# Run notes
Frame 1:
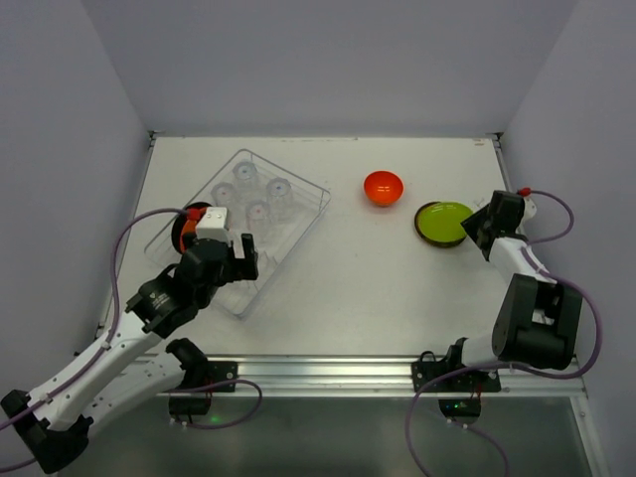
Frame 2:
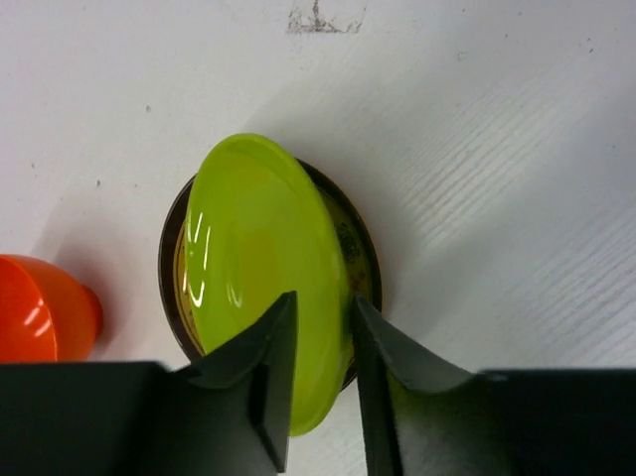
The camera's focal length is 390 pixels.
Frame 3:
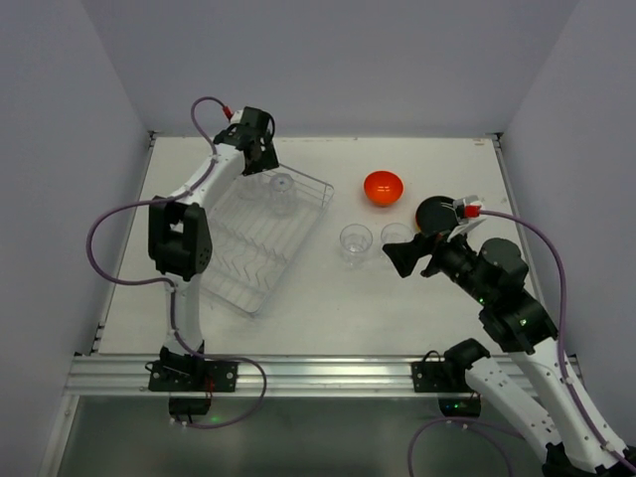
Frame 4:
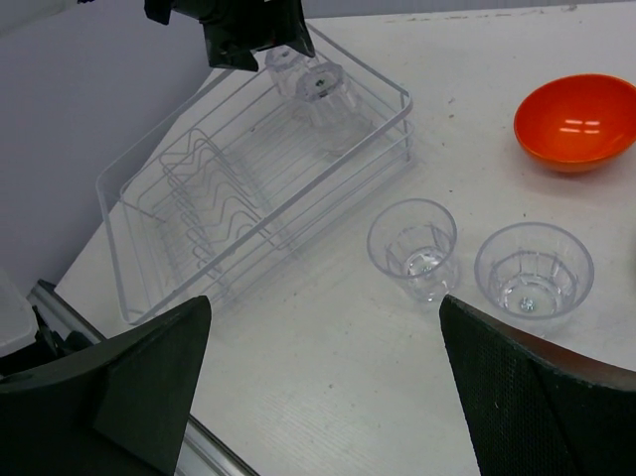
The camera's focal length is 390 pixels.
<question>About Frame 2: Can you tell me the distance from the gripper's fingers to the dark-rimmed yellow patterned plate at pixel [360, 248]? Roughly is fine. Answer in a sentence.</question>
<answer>From the fingertips, the distance to the dark-rimmed yellow patterned plate at pixel [360, 248] comes to 0.05 metres.</answer>
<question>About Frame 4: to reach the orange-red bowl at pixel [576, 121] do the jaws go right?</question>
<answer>yes</answer>
